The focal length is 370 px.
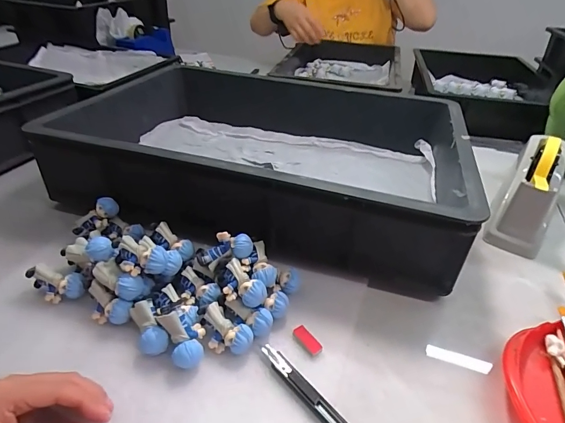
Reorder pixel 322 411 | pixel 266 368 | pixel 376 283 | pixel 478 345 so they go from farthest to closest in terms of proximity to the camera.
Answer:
1. pixel 376 283
2. pixel 478 345
3. pixel 266 368
4. pixel 322 411

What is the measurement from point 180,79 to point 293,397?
0.655 metres

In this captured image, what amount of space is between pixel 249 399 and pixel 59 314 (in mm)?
234

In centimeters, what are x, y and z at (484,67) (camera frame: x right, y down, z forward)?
(61.1, -43.6, 111.0)

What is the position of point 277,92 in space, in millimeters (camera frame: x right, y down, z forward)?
(-11, -246, 756)

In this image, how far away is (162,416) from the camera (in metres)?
0.318

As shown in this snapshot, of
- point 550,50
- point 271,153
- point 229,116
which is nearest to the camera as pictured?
point 271,153

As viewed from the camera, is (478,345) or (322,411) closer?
(322,411)

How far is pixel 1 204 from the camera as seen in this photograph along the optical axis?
1.869 feet

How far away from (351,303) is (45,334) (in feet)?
1.086

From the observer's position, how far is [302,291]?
17.02 inches

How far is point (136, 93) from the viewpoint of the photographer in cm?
68.7

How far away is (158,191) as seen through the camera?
1.551ft

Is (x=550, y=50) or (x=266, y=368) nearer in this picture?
(x=266, y=368)

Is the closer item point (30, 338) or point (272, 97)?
point (30, 338)

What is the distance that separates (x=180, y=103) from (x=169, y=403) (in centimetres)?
62.0

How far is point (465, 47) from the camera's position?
3.636 feet

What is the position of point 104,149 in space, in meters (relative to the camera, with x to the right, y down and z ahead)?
(-0.224, -0.078, 0.463)

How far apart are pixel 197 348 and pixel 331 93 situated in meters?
0.548

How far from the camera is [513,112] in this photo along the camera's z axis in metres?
0.781

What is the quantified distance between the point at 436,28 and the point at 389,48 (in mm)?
142

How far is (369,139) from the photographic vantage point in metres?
0.738

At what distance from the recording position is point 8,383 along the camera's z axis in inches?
10.89
